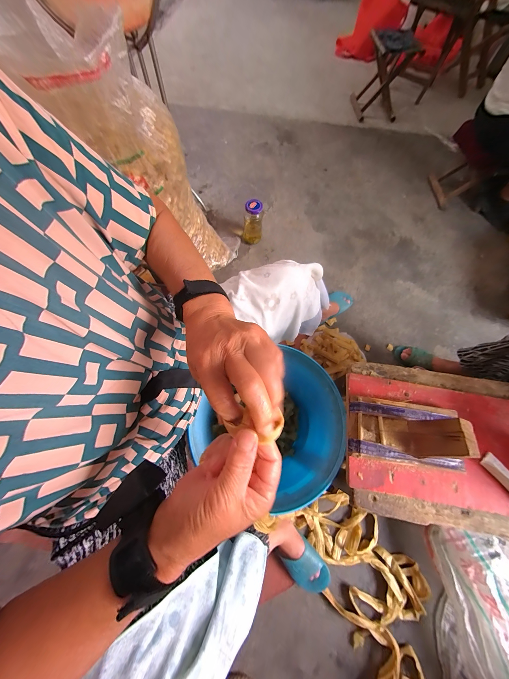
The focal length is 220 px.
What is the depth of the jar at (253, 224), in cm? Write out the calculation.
Opposite edges: (254, 198), (251, 244)
Physical size ≈ 20.4 cm
Size in pixels = √((254 − 251)² + (244 − 198)²) = 46 px
Depth = focal length × physical size ÷ size in pixels = 220 × 20.4 ÷ 46 = 97.6 cm
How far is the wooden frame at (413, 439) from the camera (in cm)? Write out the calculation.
Opposite edges: (347, 423), (477, 443)
Physical size ≈ 17.9 cm
Size in pixels = √((477 − 347)² + (443 − 423)²) = 132 px
Depth = focal length × physical size ÷ size in pixels = 220 × 17.9 ÷ 132 = 29.8 cm
